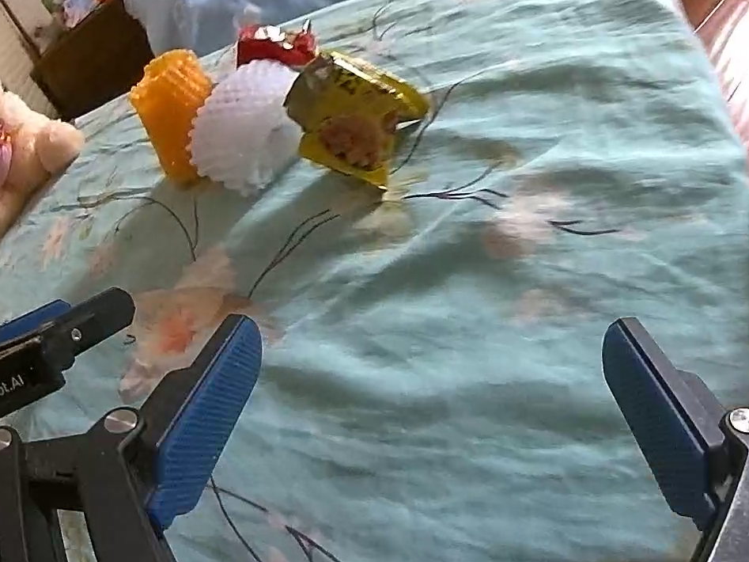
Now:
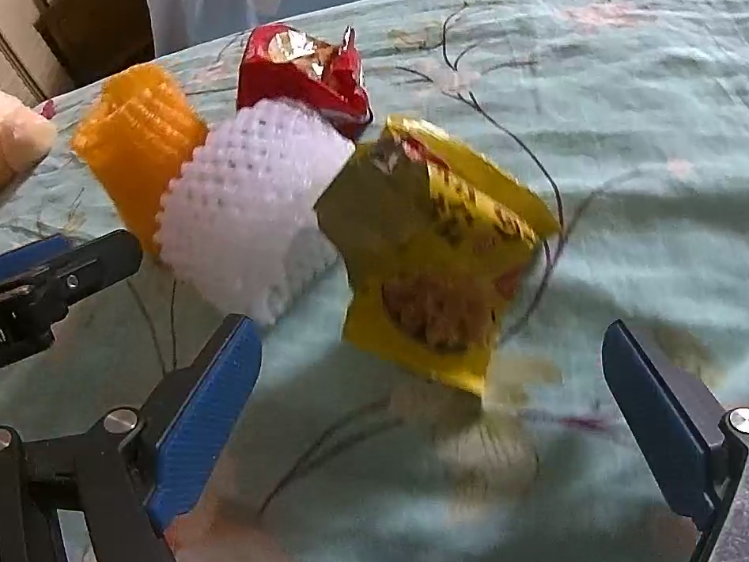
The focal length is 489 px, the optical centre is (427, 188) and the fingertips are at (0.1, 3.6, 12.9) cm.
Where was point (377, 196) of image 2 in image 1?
[313, 82]
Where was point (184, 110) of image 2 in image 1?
[202, 75]
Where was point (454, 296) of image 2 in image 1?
[359, 132]
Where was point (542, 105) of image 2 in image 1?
[431, 49]
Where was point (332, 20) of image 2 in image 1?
[300, 24]
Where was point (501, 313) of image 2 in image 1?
[389, 145]
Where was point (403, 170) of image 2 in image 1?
[329, 71]
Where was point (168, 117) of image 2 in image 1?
[192, 77]
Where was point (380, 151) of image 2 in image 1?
[316, 66]
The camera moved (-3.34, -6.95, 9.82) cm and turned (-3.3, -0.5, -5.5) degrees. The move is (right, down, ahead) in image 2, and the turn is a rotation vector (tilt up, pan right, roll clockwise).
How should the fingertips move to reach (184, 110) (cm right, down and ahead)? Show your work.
Match in image 1: (202, 75)
Lens distortion: too large to triangulate
Depth by eye ~ 18.0 cm
Right of the camera ~ -9.9 cm
Down from the camera ~ -3.2 cm
Offset = (right, down, depth) - fingertips = (-9.9, -3.2, 18.0) - (0.1, 3.6, 12.9) = (-10.0, -6.8, 5.1) cm
Between the fingers? no
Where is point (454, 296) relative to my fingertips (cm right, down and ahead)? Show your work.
Match in image 1: (359, 132)
Lens distortion: small
With the camera's turn undone = (359, 132) rotated by (3.3, 0.5, 5.5) degrees = (370, 97)
Disparity in y = 97 - 296 = -199 px
Pixels from centre = 97 - 188 = -91 px
Depth = (focal length * move down - pixels from centre * move ahead) / disparity = (489 * (-6.95) - (-91) * 9.82) / (-199) = (-3398.55 - (-893.62)) / (-199) = -2504.93 / (-199) = 12.6 cm
Right of the camera = (x - centre x) * depth / focal length = (454 - 427) * 12.6 / 489 = 0.7 cm
Down from the camera = (y - centre y) * depth / focal length = (296 - 188) * 12.6 / 489 = 2.8 cm
Offset = (right, down, depth) - fingertips = (0.7, 2.8, 12.6) - (0.1, 3.6, 12.9) = (0.6, -0.8, -0.3) cm
Between the fingers? yes
